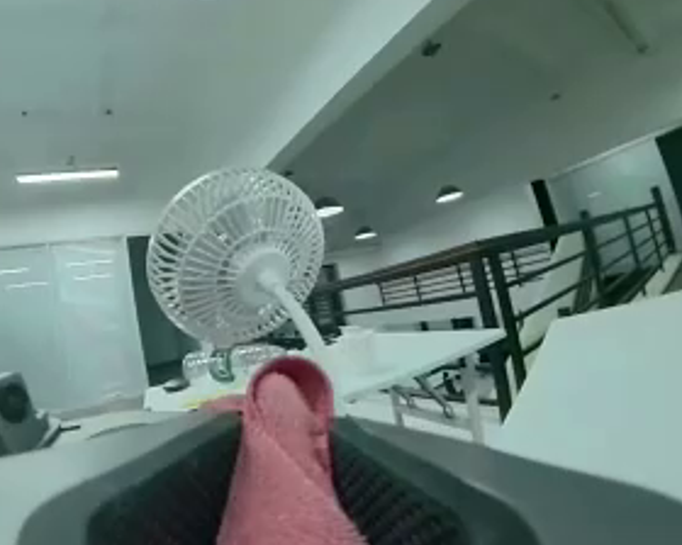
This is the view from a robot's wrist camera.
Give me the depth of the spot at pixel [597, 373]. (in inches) Maybe 17.2 inches.
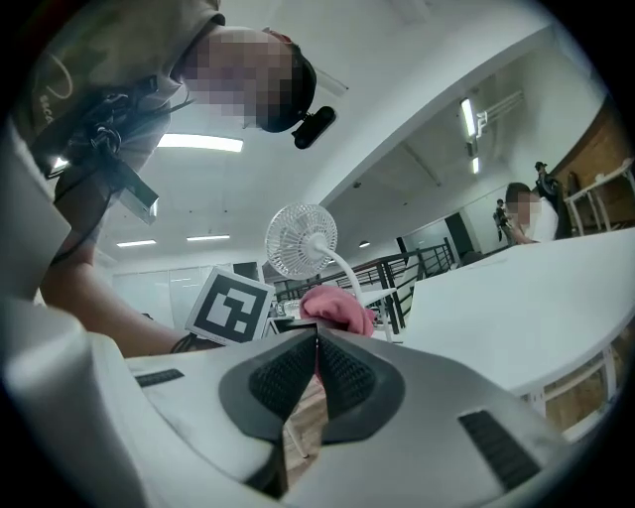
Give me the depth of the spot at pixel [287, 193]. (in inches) Maybe 126.7 inches.
